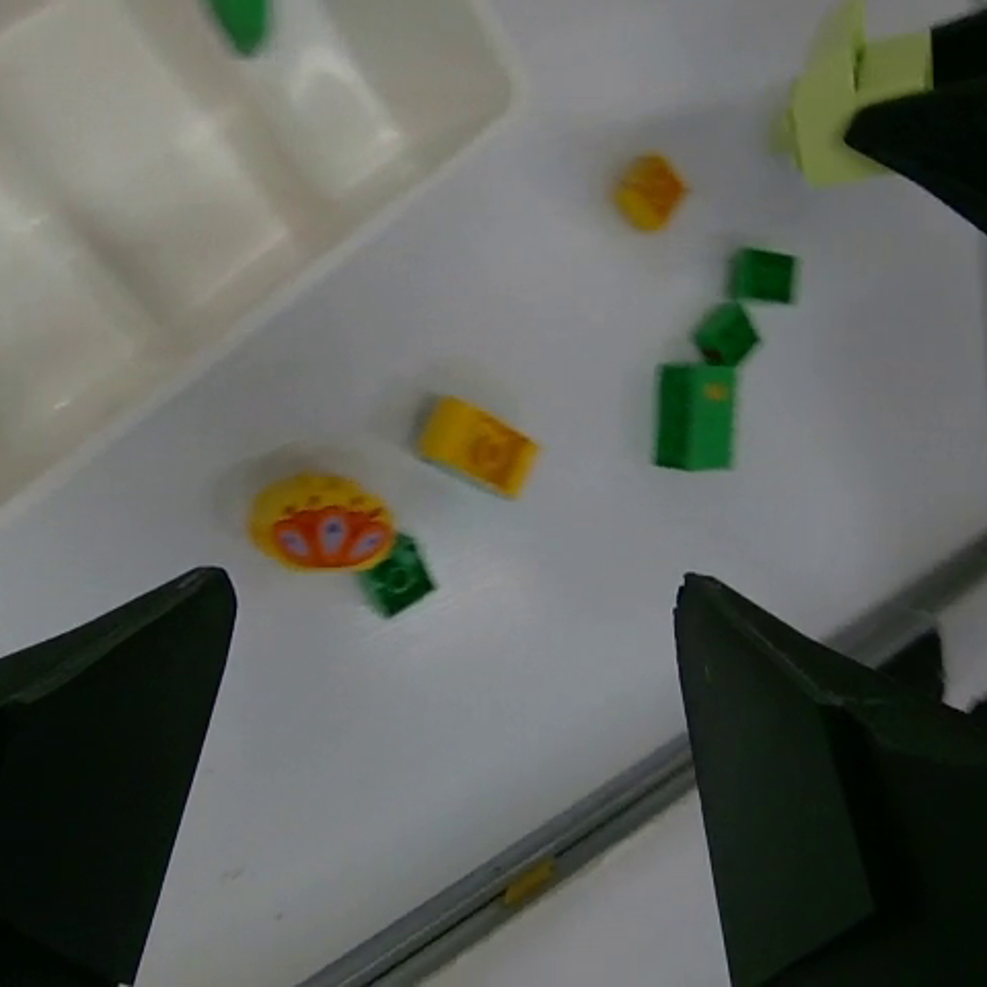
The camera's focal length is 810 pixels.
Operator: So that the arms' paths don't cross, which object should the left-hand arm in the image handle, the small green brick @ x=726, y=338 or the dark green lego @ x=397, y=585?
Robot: The dark green lego
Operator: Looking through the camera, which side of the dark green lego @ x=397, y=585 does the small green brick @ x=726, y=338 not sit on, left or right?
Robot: Left
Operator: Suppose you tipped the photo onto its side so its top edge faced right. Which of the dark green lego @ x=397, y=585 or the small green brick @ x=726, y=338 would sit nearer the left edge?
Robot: The dark green lego
